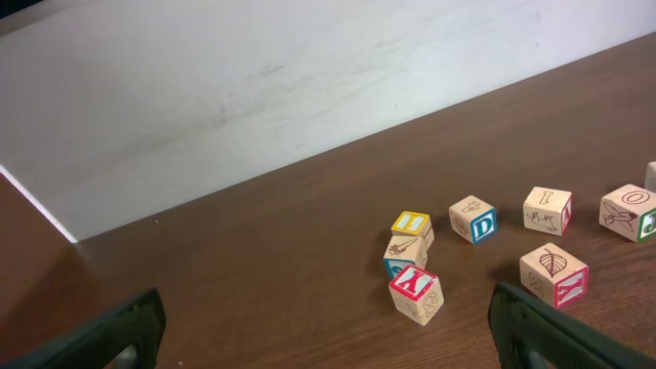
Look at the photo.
1. Relative to my fingertips, how far to the side is the yellow-faced cube at (411, 222), in inches?
right by 3.2
2. Compute the distance along the gripper's forward axis from the finger tips to the yellow-faced cube at (411, 222). I need it in inches. Number only.
8.3
